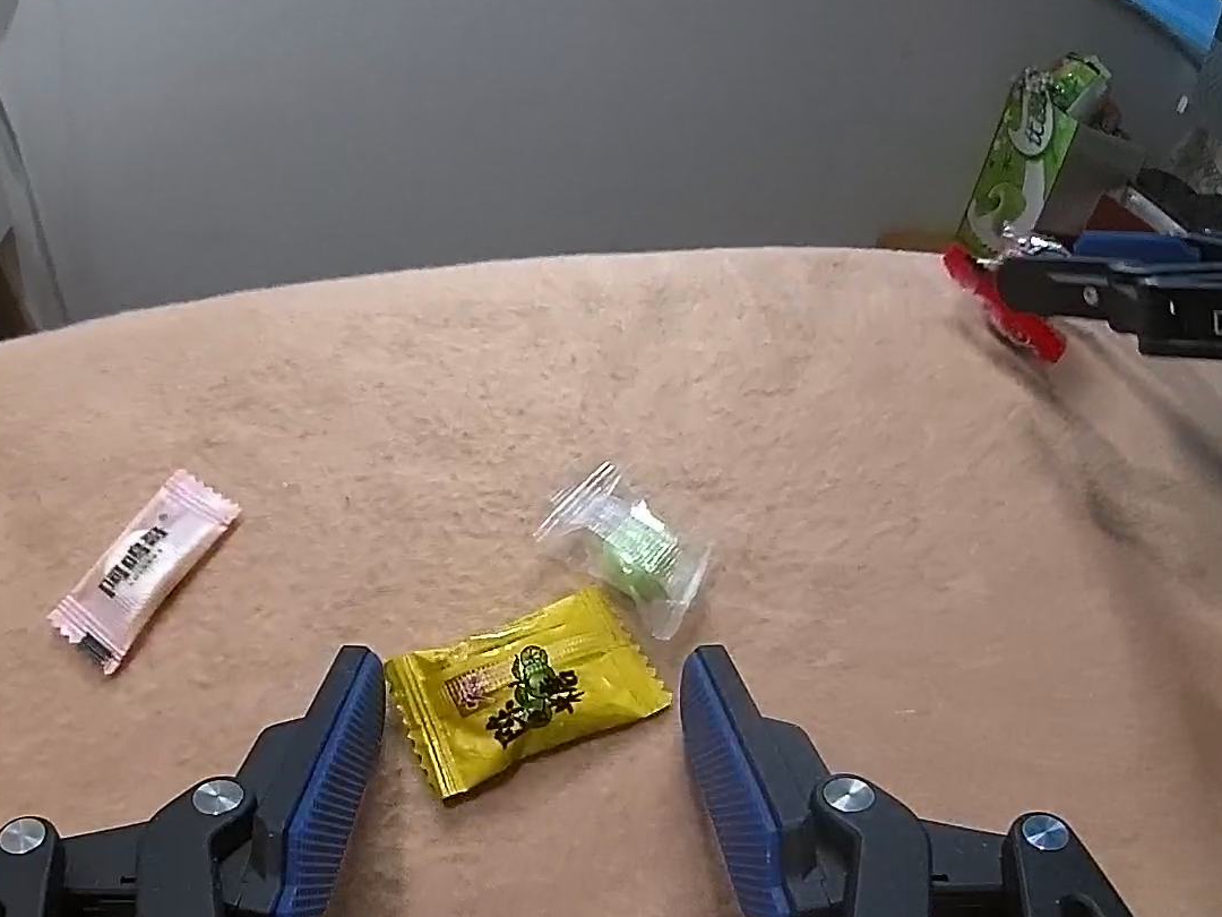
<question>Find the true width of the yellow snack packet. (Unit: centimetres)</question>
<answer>The yellow snack packet: about 2.4 cm.</answer>
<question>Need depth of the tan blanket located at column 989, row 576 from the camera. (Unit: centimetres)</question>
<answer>Depth: 14.8 cm.</answer>
